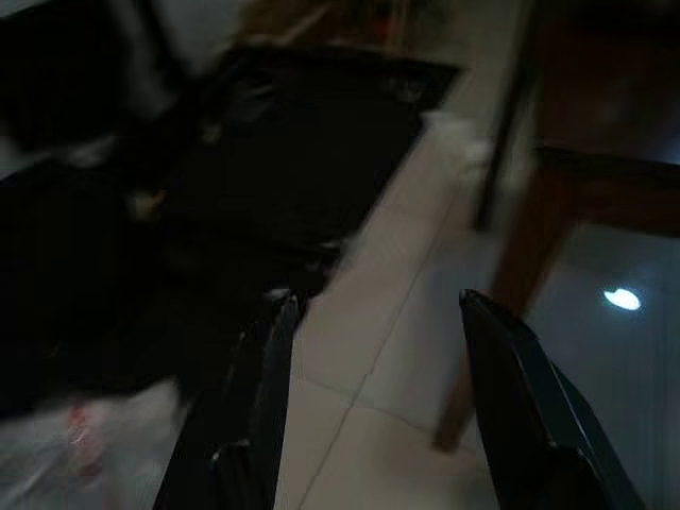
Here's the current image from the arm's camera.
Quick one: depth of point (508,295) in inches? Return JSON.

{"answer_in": 20}

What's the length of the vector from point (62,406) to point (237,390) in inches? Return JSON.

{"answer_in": 40}

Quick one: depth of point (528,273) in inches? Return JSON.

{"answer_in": 18}

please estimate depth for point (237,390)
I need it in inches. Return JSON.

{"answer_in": 3}

